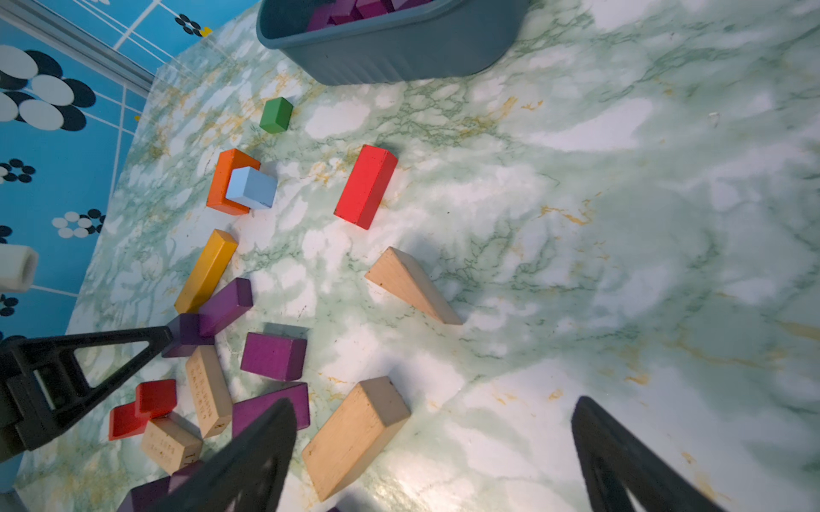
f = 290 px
Write the position of the purple bar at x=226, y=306 relative to the camera as x, y, z, in mm, using the axes x right, y forward, z up. [-186, 267, -49]
